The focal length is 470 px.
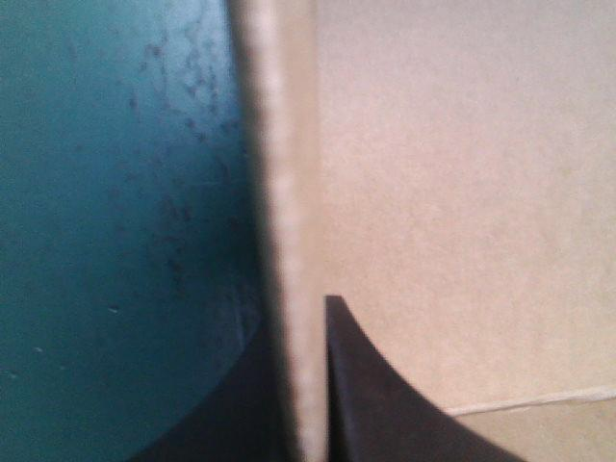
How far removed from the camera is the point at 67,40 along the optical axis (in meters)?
0.167

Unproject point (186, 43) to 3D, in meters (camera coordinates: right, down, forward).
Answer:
(-0.042, -0.059, 0.172)

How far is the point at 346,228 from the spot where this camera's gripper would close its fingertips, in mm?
72

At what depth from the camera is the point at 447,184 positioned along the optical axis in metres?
0.190

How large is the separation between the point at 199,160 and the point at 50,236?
6.0 centimetres

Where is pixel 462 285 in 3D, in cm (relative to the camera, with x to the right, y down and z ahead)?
(6.5, 3.2, 19.6)

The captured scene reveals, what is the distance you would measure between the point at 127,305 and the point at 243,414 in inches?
4.99

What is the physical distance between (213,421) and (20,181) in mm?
140

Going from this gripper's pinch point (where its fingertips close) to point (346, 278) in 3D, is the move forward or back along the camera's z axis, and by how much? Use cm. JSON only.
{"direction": "forward", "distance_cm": 6.9}

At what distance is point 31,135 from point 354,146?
0.381 ft

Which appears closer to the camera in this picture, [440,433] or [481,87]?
[440,433]

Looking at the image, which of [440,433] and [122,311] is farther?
[122,311]

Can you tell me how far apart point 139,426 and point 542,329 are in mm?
170

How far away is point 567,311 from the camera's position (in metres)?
0.204

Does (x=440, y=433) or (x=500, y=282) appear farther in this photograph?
(x=500, y=282)

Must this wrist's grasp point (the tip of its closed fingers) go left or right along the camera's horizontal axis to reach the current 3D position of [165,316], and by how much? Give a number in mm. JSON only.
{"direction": "left", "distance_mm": 55}

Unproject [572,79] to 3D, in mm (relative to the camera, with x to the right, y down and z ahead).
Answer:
(106, -50, 190)

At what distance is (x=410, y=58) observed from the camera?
181 millimetres

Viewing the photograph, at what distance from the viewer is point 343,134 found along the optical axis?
0.181 meters

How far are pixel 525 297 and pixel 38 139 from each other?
199mm

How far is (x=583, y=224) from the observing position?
199 mm

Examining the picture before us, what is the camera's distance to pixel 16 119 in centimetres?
16.8

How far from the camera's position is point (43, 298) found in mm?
177

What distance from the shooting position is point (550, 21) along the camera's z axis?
0.607ft

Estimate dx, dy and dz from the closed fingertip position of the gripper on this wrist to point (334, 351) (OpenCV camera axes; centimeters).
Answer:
(0.4, -0.5, -3.1)
